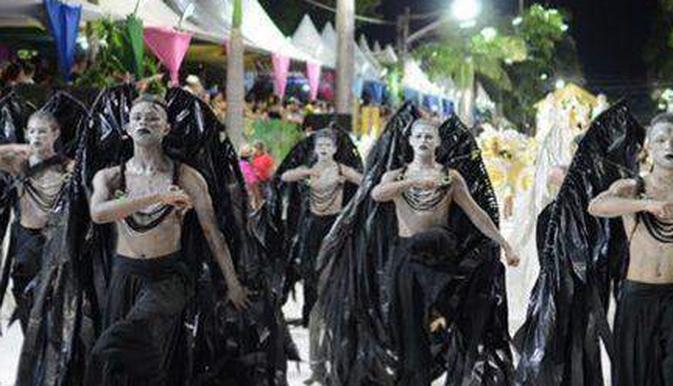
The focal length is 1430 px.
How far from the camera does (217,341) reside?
712 centimetres

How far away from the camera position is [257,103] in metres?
34.2

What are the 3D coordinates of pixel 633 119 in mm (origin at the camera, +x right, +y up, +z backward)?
(1500, 374, -7249)

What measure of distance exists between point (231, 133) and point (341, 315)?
17.1 m

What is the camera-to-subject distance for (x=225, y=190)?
284 inches

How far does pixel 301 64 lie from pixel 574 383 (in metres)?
33.5

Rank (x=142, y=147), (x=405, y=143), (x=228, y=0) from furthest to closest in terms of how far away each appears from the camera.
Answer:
(x=228, y=0) → (x=405, y=143) → (x=142, y=147)

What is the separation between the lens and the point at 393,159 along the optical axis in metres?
10.0

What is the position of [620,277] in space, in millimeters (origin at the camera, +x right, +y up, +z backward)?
(1422, -424, -7147)

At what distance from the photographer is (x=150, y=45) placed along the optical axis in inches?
989

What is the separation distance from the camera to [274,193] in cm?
1273

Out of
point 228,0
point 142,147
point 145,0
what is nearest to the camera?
point 142,147

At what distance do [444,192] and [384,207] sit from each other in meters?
0.60

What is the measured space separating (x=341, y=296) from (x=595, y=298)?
135 inches

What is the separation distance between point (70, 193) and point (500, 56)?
6160cm

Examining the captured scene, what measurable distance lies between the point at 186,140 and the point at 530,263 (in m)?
7.81

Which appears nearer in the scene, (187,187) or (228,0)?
(187,187)

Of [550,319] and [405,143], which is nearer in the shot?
[550,319]

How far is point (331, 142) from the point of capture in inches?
481

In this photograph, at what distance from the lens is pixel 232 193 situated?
722cm

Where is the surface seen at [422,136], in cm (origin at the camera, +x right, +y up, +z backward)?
(57, 38, -954)

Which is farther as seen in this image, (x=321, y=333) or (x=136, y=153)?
(x=321, y=333)

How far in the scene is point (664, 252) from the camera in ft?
22.0
